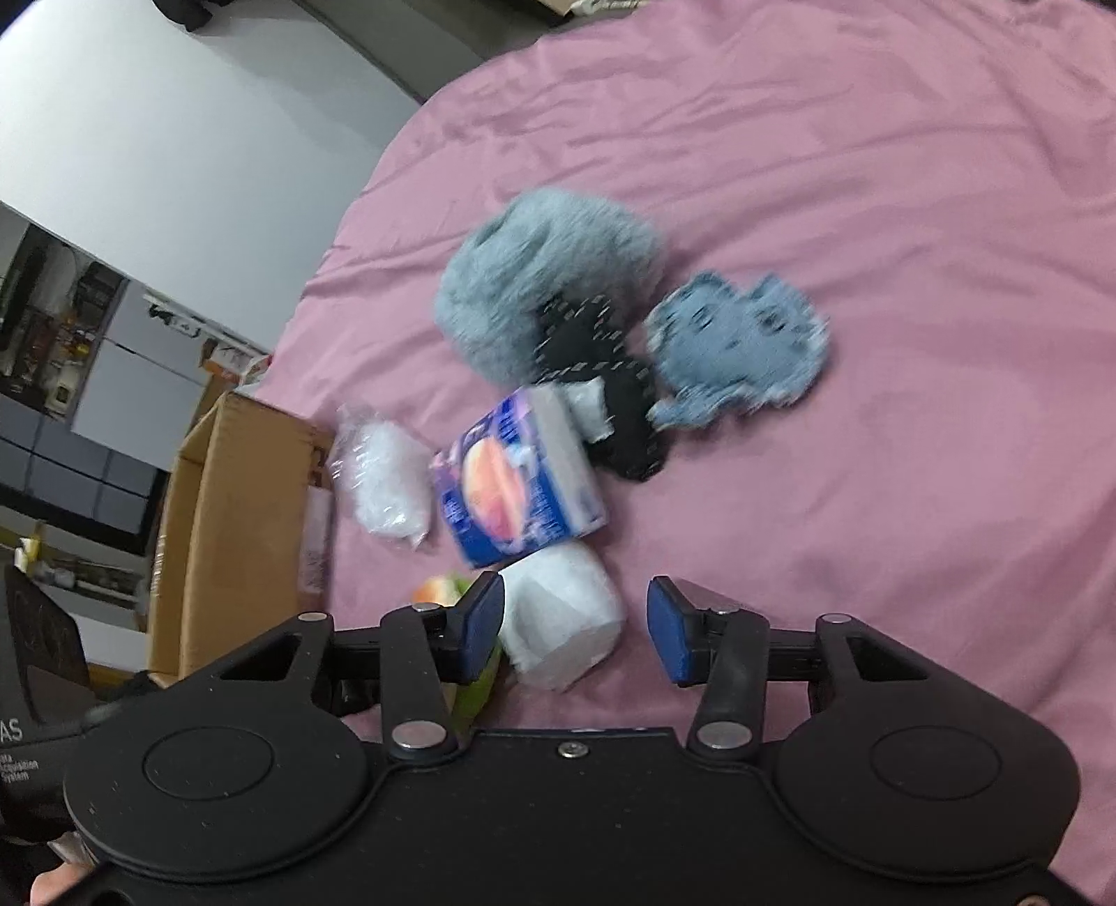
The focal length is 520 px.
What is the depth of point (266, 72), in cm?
96.7
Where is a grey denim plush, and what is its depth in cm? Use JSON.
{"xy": [722, 347], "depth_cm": 17.0}
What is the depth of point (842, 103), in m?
0.191
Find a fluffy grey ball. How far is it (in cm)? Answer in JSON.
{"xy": [556, 240], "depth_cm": 18.0}
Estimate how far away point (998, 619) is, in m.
0.109
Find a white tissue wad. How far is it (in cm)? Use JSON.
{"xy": [563, 611], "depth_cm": 16.0}
